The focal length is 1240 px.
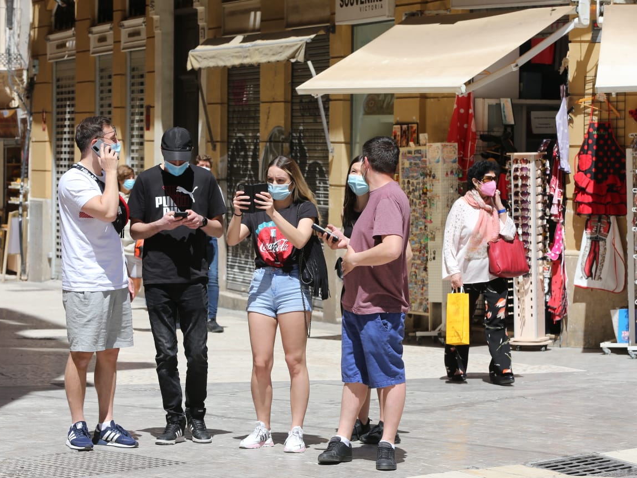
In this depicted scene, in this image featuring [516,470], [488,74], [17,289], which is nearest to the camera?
[516,470]

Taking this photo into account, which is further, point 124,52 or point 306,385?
point 124,52

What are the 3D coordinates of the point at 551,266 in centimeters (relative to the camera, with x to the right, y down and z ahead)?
(231, 28, 1238)

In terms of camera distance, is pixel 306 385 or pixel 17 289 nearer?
pixel 306 385

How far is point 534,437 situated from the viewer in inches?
304

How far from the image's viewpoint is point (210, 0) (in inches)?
688

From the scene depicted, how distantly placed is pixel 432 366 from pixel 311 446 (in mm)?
4002

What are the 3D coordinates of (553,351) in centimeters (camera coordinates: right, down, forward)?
(230, 110, 1218)

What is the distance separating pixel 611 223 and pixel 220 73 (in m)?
7.31

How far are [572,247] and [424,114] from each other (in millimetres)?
2189

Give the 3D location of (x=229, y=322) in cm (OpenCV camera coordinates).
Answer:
(-109, 103, 1520)

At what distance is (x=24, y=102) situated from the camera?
928 inches

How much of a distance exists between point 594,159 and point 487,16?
6.39ft

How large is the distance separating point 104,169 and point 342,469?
85.7 inches

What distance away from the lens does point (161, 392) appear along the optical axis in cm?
744

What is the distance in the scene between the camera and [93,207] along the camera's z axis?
701 cm

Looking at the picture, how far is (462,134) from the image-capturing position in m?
12.6

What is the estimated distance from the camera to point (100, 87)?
21244 mm

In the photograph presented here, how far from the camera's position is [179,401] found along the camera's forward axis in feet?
24.4

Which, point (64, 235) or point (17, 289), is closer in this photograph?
point (64, 235)

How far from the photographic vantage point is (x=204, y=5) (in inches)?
688

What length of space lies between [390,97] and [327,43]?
52.4 inches

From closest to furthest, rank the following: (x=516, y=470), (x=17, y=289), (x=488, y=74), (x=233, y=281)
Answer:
1. (x=516, y=470)
2. (x=488, y=74)
3. (x=233, y=281)
4. (x=17, y=289)
